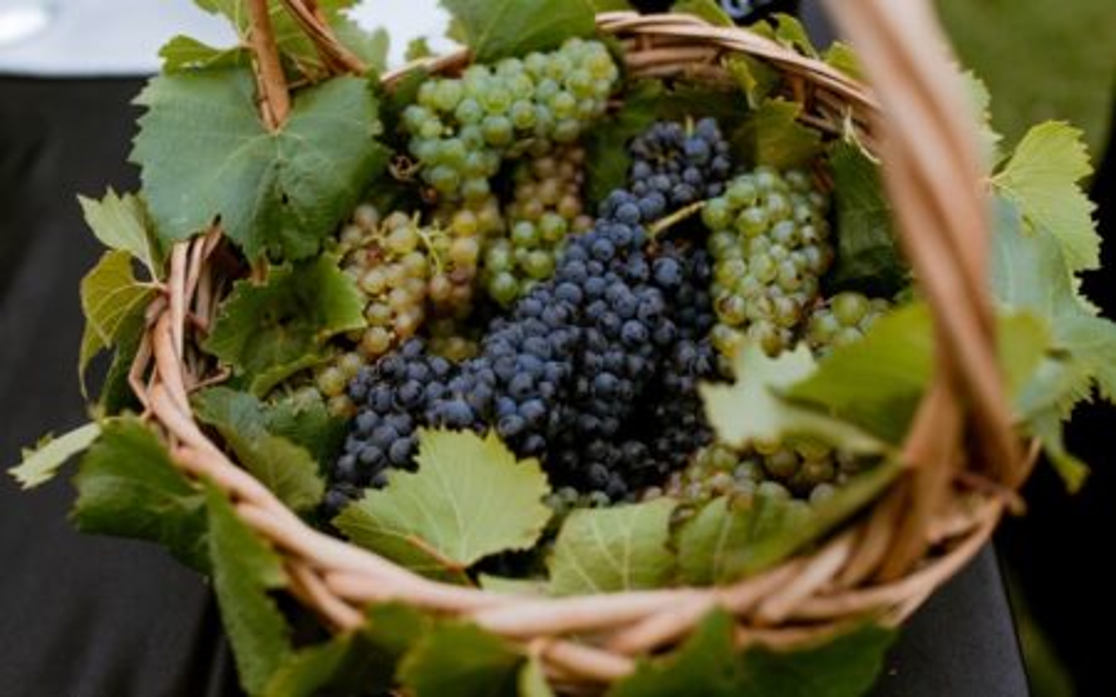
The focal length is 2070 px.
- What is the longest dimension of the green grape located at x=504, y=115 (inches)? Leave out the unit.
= 4.0
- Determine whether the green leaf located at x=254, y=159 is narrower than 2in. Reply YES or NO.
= NO
